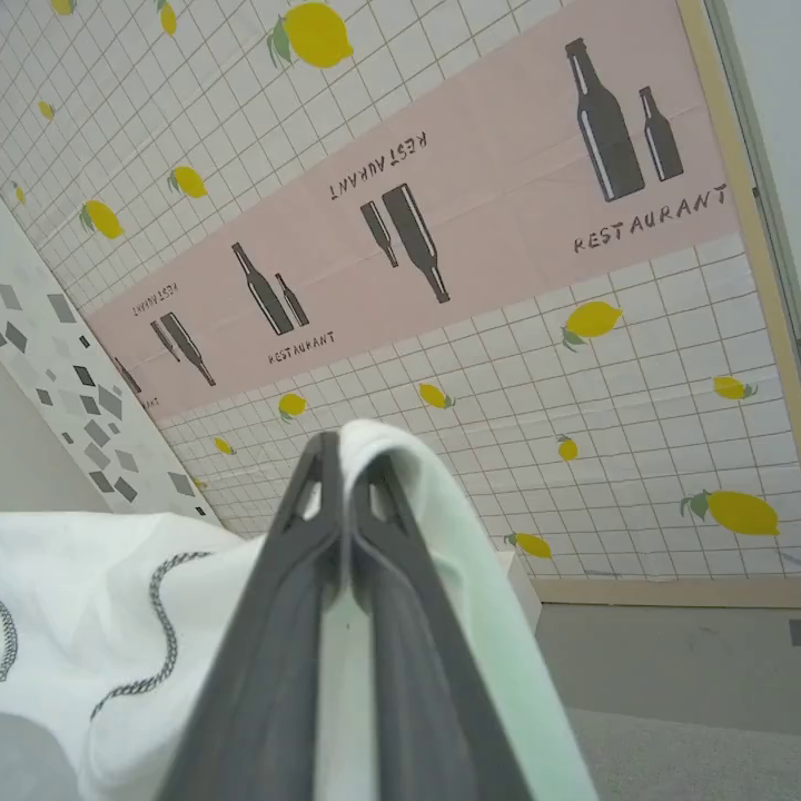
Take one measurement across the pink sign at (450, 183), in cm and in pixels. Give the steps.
Actual size ≈ 102.7 cm
Edges: (128, 289), (703, 100)
Apparent size = √((703 - 128)² + (289 - 100)²) = 605 px
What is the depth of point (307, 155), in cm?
83.3
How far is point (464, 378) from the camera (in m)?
0.904
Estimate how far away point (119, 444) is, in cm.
154.9
